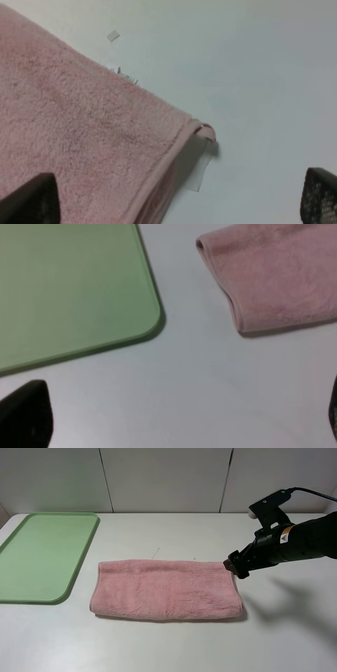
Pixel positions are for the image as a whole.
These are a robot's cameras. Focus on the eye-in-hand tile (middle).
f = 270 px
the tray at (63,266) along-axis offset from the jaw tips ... 0.301 m
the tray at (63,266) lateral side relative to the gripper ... Left
